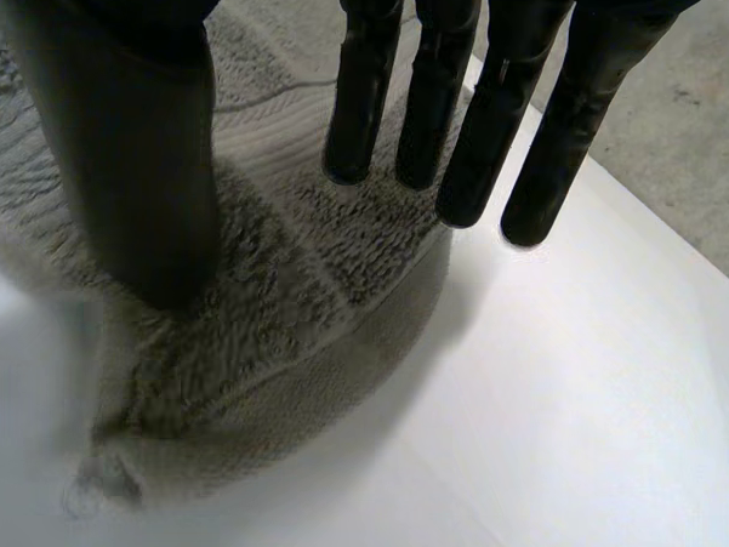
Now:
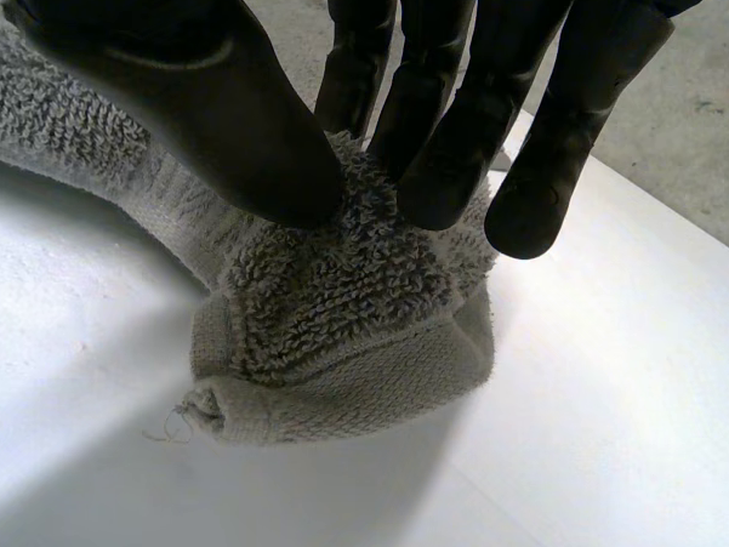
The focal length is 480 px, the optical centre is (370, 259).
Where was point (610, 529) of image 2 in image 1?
[544, 503]
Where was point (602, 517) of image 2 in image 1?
[536, 490]
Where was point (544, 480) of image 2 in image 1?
[476, 445]
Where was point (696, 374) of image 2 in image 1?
[648, 353]
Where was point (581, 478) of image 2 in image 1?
[519, 446]
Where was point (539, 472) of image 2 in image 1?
[472, 435]
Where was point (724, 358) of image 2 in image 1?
[676, 341]
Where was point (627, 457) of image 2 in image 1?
[571, 429]
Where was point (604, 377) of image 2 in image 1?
[555, 344]
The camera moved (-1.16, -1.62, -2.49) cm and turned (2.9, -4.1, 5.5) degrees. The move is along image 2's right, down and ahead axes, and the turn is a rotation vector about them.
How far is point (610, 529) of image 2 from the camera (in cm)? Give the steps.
Match in image 1: (544, 503)
Lens distortion: small
With the camera's turn undone = (544, 503) rotated by (-2.9, 4.1, -5.5) degrees = (615, 522)
Parallax in y = 522 - 529 = -7 px, too small to triangulate
Depth by eye ~ 15.0 cm
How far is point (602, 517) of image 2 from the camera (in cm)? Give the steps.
Match in image 1: (536, 490)
Lens distortion: small
With the camera's turn undone = (536, 490) rotated by (-2.9, 4.1, -5.5) degrees = (604, 508)
Parallax in y = 508 - 517 = -9 px, too small to triangulate
Depth by eye ~ 15.3 cm
